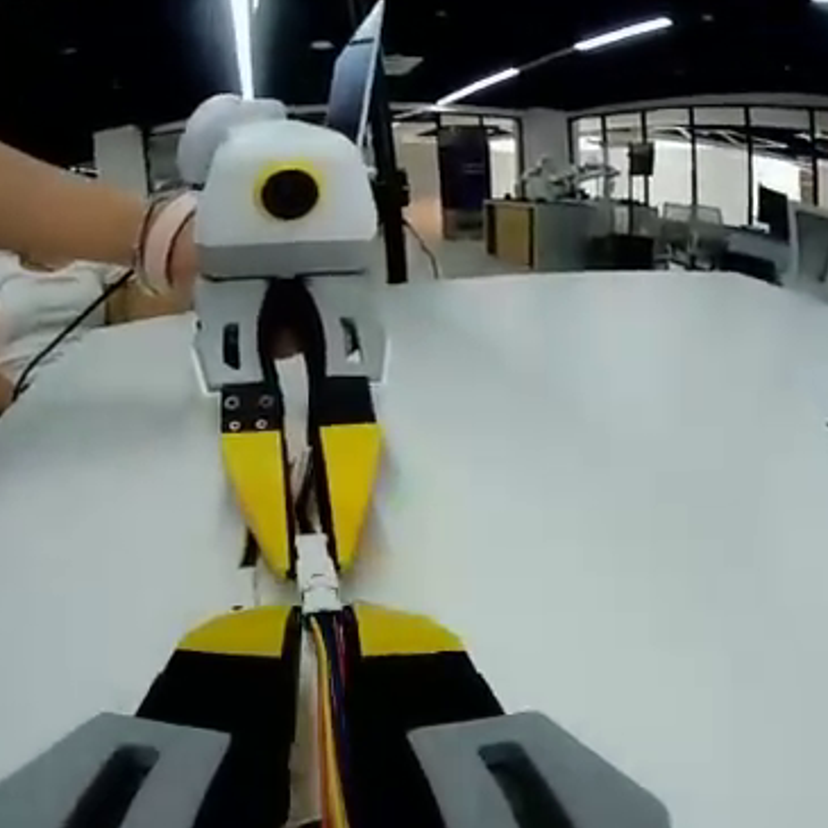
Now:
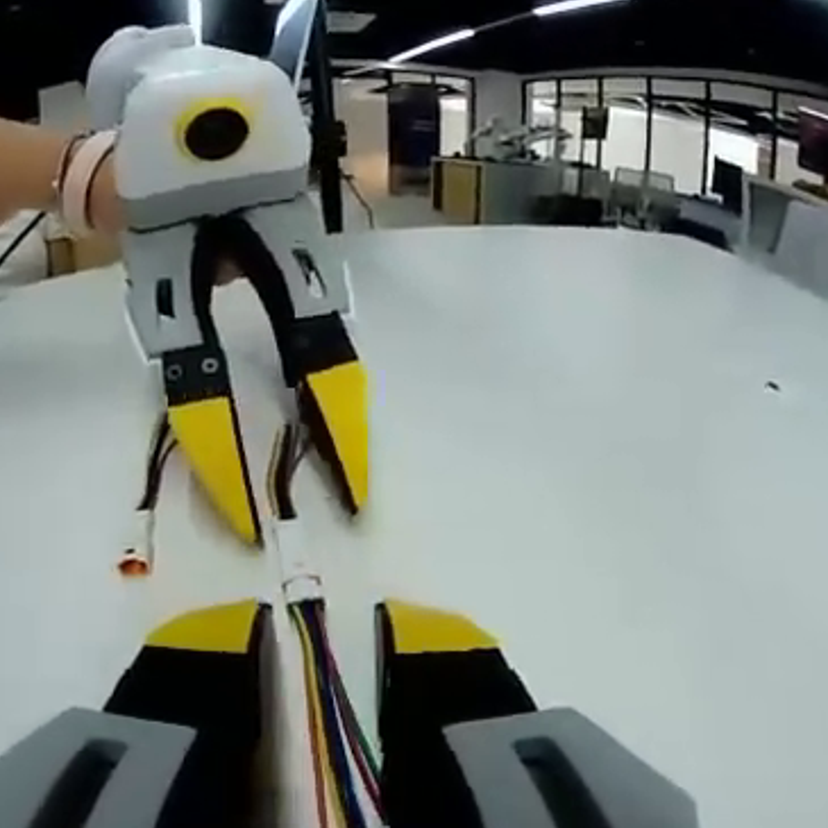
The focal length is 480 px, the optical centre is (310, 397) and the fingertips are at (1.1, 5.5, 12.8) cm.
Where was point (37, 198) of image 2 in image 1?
[115, 256]
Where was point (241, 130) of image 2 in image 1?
[312, 193]
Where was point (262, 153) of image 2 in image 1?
[330, 217]
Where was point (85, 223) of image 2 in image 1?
[165, 282]
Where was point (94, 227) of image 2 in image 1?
[172, 285]
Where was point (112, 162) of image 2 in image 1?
[193, 222]
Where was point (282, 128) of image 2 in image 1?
[349, 195]
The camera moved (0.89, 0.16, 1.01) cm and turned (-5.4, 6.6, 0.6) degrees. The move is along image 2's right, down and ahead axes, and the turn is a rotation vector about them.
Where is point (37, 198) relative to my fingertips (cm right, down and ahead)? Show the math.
Same point in image 1: (115, 256)
Lens distortion: too large to triangulate
Depth ~ 22.5 cm
Right of the camera ~ -15.6 cm
Down from the camera ~ -11.4 cm
Offset = (right, down, depth) - fingertips = (-15.6, -11.4, 22.5) - (1.1, 5.5, 12.8) = (-16.7, -16.9, 9.7) cm
Is that point where the fingertips would close? no
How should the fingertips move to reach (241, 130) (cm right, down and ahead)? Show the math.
Same point in image 1: (312, 193)
Lens distortion: too large to triangulate
Depth ~ 14.5 cm
Right of the camera ~ -2.4 cm
Down from the camera ~ -9.2 cm
Offset = (right, down, depth) - fingertips = (-2.4, -9.2, 14.5) - (1.1, 5.5, 12.8) = (-3.5, -14.7, 1.7) cm
Is that point where the fingertips would close? no
